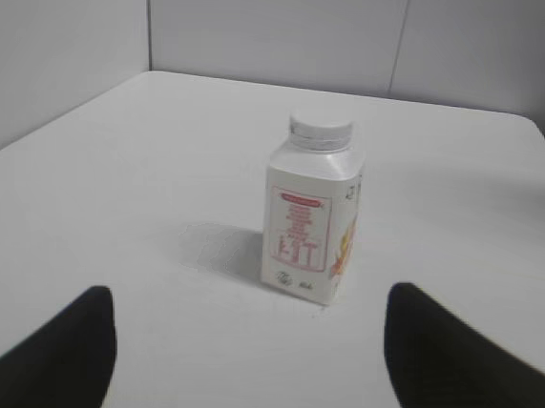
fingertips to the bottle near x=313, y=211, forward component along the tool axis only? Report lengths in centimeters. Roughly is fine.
21cm forward.
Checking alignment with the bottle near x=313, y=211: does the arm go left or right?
right
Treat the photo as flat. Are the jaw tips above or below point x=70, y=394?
Above.
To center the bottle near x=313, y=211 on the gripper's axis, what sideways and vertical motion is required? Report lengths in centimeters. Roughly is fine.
5cm right; 6cm down.
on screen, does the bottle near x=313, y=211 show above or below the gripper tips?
Above.
